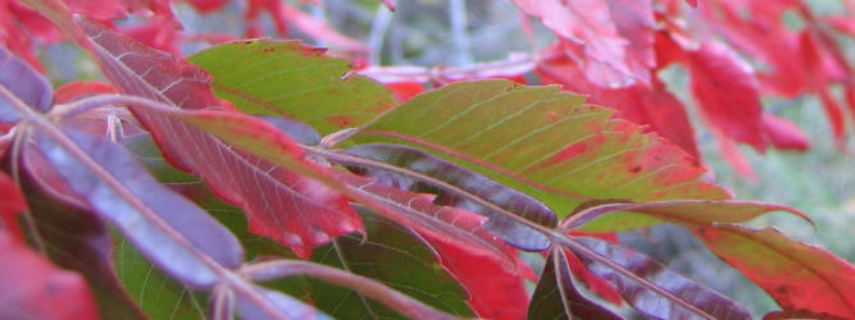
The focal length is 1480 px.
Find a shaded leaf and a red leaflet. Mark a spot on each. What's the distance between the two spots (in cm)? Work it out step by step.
Shaded leaf: pixel (540, 145), depth ≈ 24.5 cm
Red leaflet: pixel (214, 158), depth ≈ 22.3 cm
Offset in the image plane ≈ 5.1 cm
Depth offset = 24.5 − 22.3 = 2.2 cm
Total distance = √(offset in the image plane² + depth offset²) = √(5.1² + 2.2²) = 5.6 cm
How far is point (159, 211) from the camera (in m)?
0.19
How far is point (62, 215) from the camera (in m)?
0.19
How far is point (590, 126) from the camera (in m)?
0.24
